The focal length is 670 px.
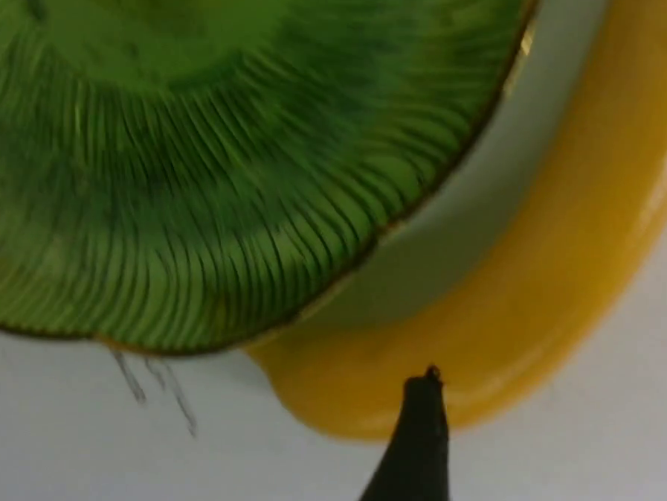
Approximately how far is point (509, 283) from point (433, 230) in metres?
0.042

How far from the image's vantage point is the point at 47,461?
261 mm

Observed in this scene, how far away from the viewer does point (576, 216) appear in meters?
0.162

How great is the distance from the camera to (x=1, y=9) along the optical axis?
0.228 metres

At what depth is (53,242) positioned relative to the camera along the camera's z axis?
0.736 ft

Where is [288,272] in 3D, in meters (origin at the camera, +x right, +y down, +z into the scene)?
(-0.013, 0.006, 0.192)

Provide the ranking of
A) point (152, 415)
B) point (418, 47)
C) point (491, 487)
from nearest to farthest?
1. point (418, 47)
2. point (491, 487)
3. point (152, 415)

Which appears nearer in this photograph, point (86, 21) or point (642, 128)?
point (642, 128)

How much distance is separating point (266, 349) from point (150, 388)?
0.066m

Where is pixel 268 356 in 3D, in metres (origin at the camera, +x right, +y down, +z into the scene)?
(-0.020, 0.032, 0.204)

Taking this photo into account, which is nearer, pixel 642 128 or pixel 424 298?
pixel 642 128

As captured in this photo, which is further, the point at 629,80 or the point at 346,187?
the point at 346,187

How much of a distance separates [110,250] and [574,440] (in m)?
0.156

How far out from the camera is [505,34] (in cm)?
16.7

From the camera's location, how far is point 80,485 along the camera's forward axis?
259 millimetres

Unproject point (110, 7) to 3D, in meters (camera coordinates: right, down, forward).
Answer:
(-0.071, -0.077, 0.219)

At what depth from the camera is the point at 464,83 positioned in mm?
173

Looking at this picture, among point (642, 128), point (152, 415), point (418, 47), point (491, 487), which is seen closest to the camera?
point (642, 128)

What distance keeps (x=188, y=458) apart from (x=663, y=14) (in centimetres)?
20.3

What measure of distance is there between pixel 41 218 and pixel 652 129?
0.185 meters

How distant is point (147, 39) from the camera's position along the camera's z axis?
0.217 meters

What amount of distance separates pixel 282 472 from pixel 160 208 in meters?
0.099

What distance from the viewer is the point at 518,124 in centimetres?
19.3
